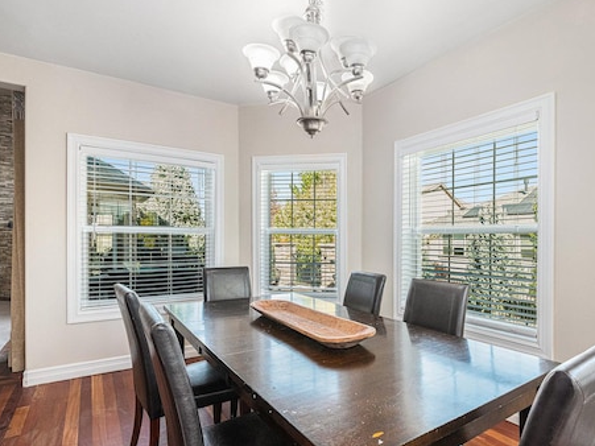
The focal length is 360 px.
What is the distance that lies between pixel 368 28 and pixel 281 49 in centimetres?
71

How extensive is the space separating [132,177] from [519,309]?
3523mm

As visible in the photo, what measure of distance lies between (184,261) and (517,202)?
3162 millimetres

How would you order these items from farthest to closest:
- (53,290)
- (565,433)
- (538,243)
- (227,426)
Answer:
(53,290) → (538,243) → (227,426) → (565,433)

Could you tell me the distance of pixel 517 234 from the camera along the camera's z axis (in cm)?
232

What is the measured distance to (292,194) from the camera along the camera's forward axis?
395cm

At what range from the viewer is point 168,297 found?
3.83m

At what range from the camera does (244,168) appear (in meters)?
4.07

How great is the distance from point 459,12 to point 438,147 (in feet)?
3.07

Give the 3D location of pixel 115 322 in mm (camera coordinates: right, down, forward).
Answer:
(-1689, 946, 3528)

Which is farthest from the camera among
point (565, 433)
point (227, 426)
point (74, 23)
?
point (74, 23)

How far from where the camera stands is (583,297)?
190 cm

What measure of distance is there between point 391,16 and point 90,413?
3.38 metres

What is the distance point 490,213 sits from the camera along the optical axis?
2500mm

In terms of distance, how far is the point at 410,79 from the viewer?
3154 millimetres

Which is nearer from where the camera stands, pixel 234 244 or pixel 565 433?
pixel 565 433

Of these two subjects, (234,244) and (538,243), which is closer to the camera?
(538,243)

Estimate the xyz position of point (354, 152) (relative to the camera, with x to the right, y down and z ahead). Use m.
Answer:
(0.60, -0.72, 3.72)

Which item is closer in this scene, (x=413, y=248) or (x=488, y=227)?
(x=488, y=227)

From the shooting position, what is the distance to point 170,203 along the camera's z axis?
3.86 metres

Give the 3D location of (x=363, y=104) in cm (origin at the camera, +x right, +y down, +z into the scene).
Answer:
(69, -119, 370)

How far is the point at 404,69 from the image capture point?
10.1 feet

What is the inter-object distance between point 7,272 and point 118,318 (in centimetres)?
589
